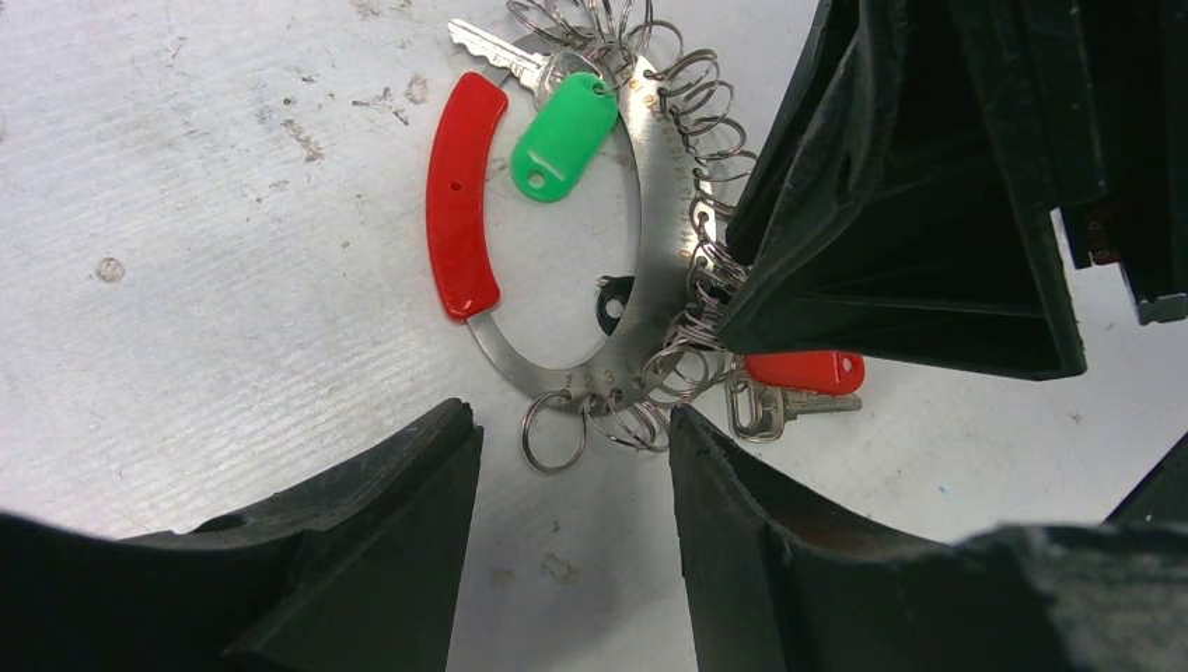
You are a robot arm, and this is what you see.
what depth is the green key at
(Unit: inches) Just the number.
7.7

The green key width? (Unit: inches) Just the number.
0.8

